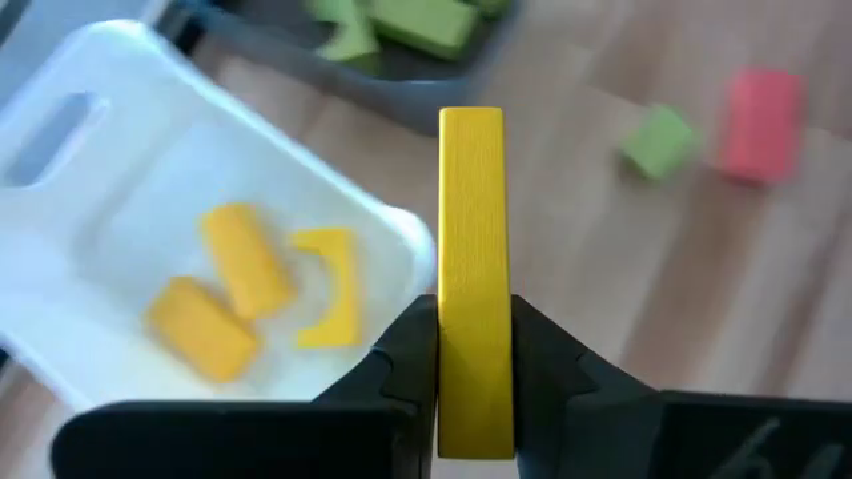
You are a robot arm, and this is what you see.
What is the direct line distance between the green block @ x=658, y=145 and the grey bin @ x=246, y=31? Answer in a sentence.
The distance of the green block @ x=658, y=145 from the grey bin @ x=246, y=31 is about 235mm.
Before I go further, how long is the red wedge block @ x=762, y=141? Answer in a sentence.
At its longest, the red wedge block @ x=762, y=141 measures roughly 65mm.
